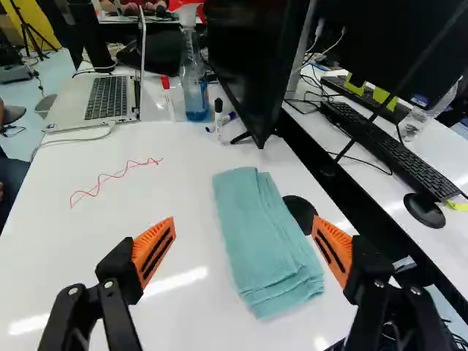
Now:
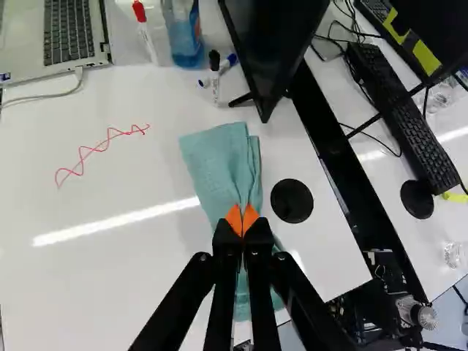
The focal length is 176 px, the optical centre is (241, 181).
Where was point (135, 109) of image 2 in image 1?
[153, 147]
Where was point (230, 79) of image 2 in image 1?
[231, 127]
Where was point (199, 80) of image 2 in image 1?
[207, 127]
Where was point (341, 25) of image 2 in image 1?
[313, 93]
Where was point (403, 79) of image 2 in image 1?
[371, 119]
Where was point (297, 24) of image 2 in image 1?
[275, 67]
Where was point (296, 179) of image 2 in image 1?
[298, 196]
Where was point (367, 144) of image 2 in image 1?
[358, 167]
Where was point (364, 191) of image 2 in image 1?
[368, 206]
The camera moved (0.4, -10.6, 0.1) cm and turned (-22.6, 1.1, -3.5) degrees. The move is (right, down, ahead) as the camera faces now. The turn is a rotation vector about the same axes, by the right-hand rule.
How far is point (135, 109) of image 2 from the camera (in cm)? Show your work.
In image 1: (153, 147)
Lens distortion: small
Corrected for the turn = (153, 147) rotated by (22.6, -1.1, 3.5) degrees = (137, 56)
Shift in y = 56 - 109 = -53 px
Pixels from centre = 56 - 181 = -125 px
Depth = (focal length * move down - pixels from centre * move ahead) / shift = (176 * (-10.6) - (-125) * 0.1) / (-53) = (-1865.6 - (-12.5)) / (-53) = -1853.1 / (-53) = 35.0 cm
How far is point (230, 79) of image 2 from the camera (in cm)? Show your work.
In image 1: (231, 127)
Lens distortion: small
Corrected for the turn = (231, 127) rotated by (22.6, -1.1, 3.5) degrees = (231, 34)
Shift in y = 34 - 79 = -45 px
Pixels from centre = 34 - 181 = -147 px
Depth = (focal length * move down - pixels from centre * move ahead) / shift = (176 * (-10.6) - (-147) * 0.1) / (-45) = (-1865.6 - (-14.7)) / (-45) = -1850.9 / (-45) = 41.1 cm
